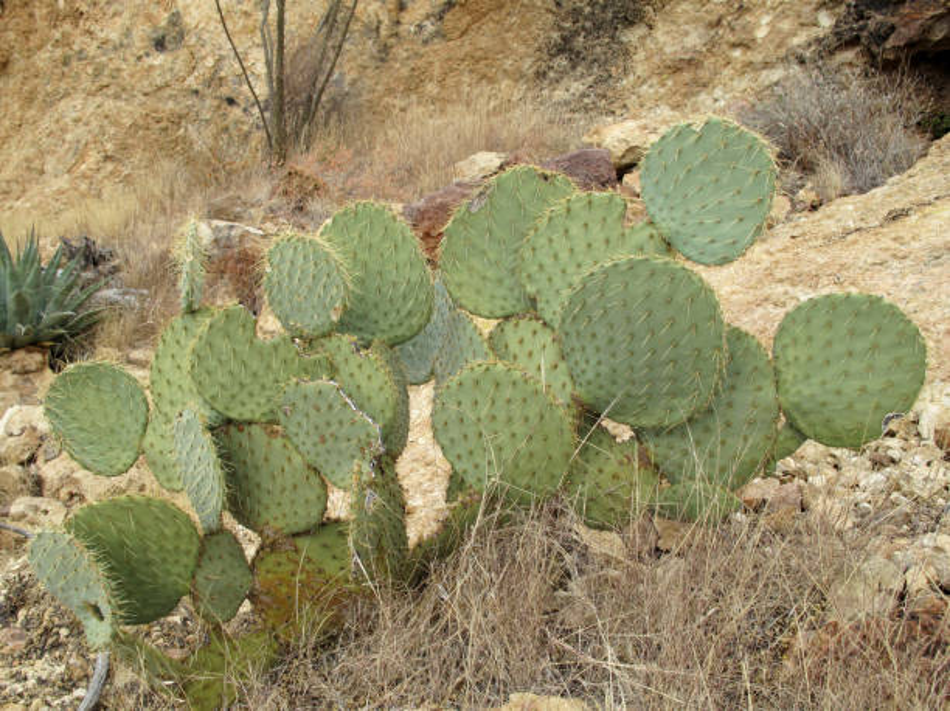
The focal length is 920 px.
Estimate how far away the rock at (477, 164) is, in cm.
625.4
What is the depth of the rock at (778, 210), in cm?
500.0
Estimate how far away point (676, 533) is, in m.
2.303
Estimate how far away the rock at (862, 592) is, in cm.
200.0
